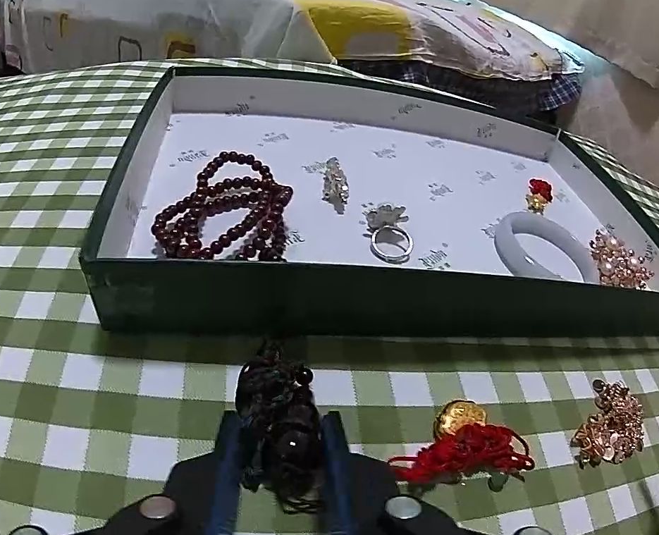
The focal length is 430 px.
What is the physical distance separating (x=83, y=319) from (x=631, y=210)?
34.8cm

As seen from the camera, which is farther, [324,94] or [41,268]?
[324,94]

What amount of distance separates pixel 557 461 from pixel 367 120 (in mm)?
262

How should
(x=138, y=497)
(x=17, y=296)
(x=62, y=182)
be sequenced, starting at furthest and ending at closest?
(x=62, y=182) > (x=17, y=296) > (x=138, y=497)

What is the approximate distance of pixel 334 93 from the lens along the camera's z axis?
0.301 m

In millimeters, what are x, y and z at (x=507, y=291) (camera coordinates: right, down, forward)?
(67, 8, 154)

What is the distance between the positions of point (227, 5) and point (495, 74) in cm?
64.6

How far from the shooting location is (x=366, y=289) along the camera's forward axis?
143 millimetres

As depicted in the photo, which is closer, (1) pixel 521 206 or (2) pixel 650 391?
(2) pixel 650 391

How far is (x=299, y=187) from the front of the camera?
23.3 cm

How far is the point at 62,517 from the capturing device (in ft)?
0.292

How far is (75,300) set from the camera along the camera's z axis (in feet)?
0.486

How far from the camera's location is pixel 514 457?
0.419 ft

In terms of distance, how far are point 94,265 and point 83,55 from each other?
0.989 m

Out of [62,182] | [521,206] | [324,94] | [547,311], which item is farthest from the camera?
[324,94]

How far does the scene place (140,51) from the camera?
0.657 m

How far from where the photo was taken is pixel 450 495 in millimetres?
120

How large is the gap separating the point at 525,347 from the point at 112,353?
16.9cm

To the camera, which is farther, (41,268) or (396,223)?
(396,223)

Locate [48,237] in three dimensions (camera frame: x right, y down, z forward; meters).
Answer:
(-0.129, -0.018, 0.171)

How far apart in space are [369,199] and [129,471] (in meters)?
0.180

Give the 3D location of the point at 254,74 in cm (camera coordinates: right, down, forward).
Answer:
(-4.9, -13.8, 28.4)

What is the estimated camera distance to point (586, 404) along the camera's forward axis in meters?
0.160
